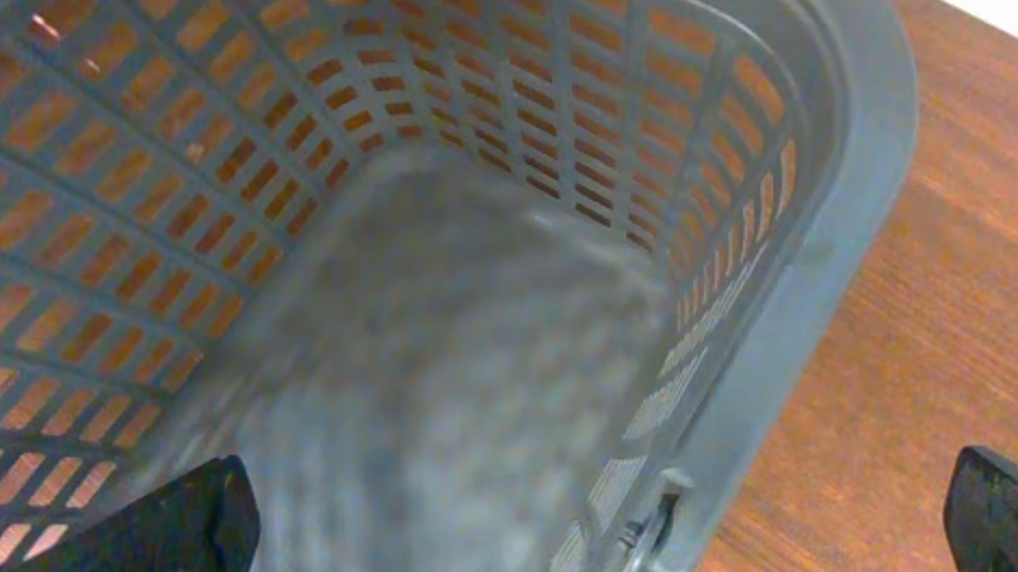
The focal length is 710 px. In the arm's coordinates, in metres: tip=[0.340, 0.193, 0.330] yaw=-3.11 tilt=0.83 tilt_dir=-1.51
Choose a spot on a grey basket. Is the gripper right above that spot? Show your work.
Grey basket: at (843, 89)
Where the gripper would land: (622, 512)
Offset right in the picture: about 0.062 m
Offset up in the picture: about 0.103 m
Picture right, in the arm's axes = (cos(yaw), sin(yaw)) = (cos(-3.11), sin(-3.11)) = (-1.000, -0.032)
Picture up, in the arm's axes = (-sin(yaw), cos(yaw)) = (0.032, -1.000)
Move = offset right * picture right + offset up * picture up = 0.062 * (-1.000, -0.032) + 0.103 * (0.032, -1.000) = (-0.059, -0.105) m
Target = tip + move = (0.340, 0.193) + (-0.059, -0.105) = (0.281, 0.088) m
Length of the move = sqrt((-0.059)^2 + (-0.105)^2) = 0.120 m
Lined up (within 0.02 m)? 0.120 >= 0.02, so no
